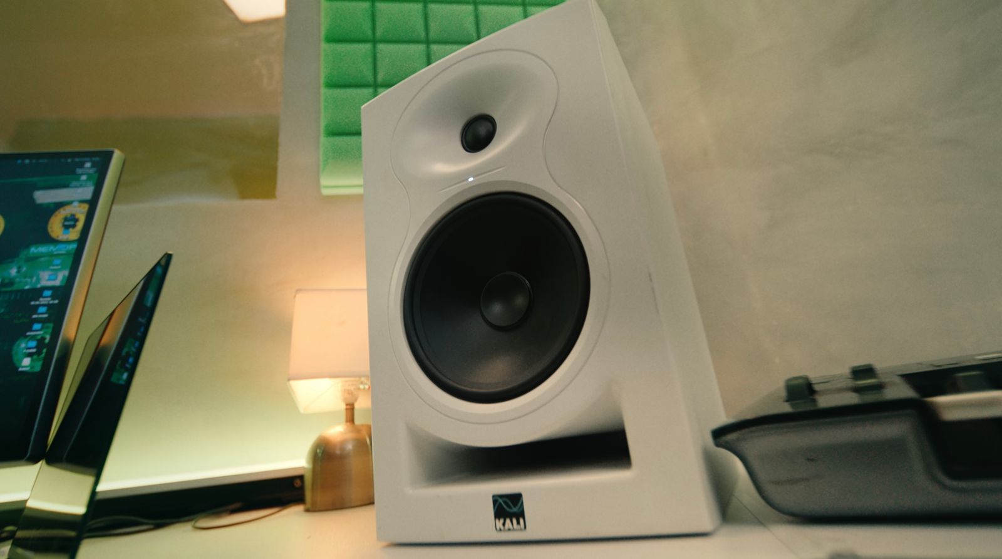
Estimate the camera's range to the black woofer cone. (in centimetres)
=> 45.1 centimeters
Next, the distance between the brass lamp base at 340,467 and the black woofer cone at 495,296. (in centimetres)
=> 32.3 centimeters
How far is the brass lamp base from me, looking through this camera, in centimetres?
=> 64.2 centimeters
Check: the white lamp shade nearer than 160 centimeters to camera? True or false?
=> true
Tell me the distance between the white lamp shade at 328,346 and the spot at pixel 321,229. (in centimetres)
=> 24.4 centimeters
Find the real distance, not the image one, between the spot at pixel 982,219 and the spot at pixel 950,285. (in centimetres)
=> 7.5 centimeters
